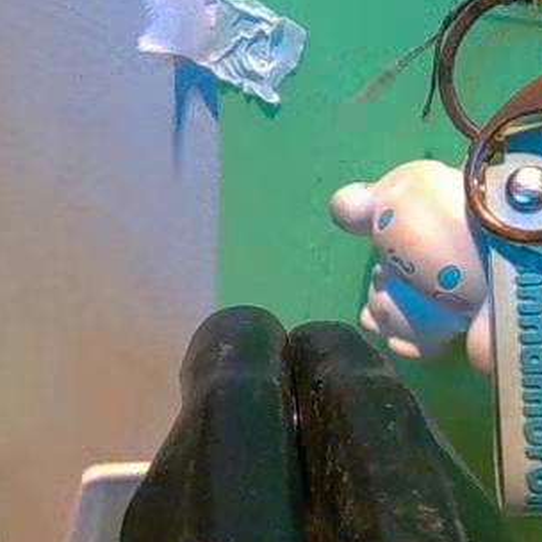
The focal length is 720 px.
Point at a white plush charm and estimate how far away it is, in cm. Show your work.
Pixel: (428, 295)
Opposite edges: (391, 171), (440, 353)
Span in pixels = √((440 - 391)² + (353 - 171)²) = 188 px
Physical span ≈ 4.0 cm
Distance = focal length · physical span / span in pixels = 720 · 4.0 / 188 = 15.3 cm
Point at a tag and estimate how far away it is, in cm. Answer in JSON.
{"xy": [532, 188], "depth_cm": 12.9}
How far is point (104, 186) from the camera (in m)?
0.30
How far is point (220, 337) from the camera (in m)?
0.09
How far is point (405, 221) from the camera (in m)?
0.14
